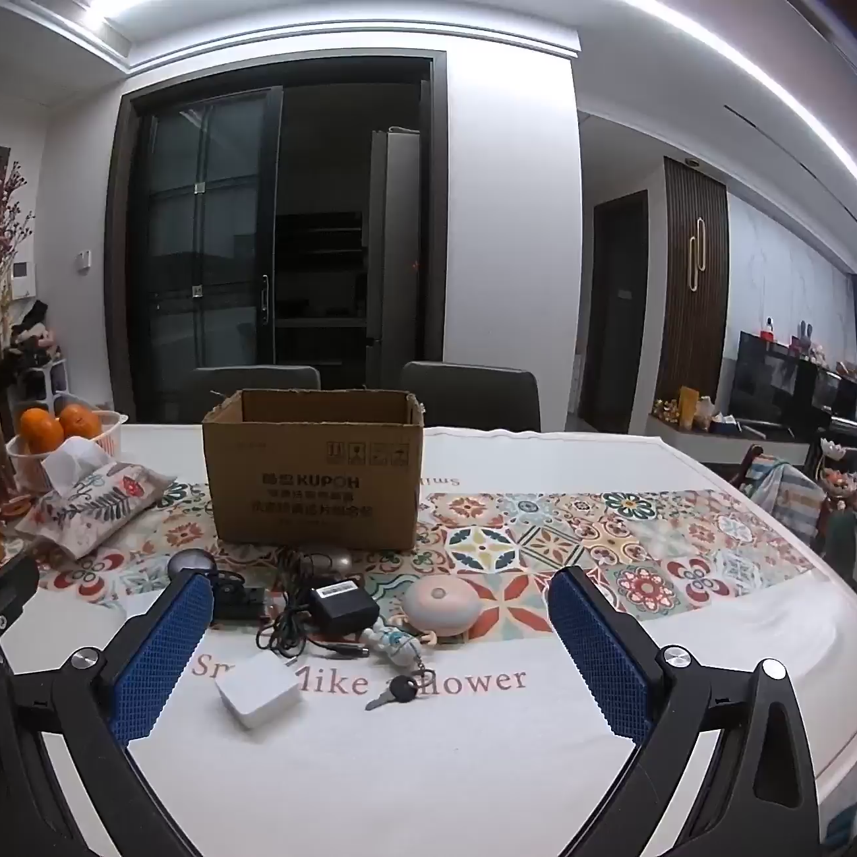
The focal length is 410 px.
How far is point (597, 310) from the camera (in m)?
3.232
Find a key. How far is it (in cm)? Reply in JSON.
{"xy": [403, 685], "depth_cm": 27.4}
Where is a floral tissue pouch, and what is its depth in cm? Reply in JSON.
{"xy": [103, 501], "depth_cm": 42.6}
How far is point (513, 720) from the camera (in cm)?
24.3
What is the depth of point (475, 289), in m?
1.497
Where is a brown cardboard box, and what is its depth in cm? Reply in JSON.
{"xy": [300, 465], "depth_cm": 40.1}
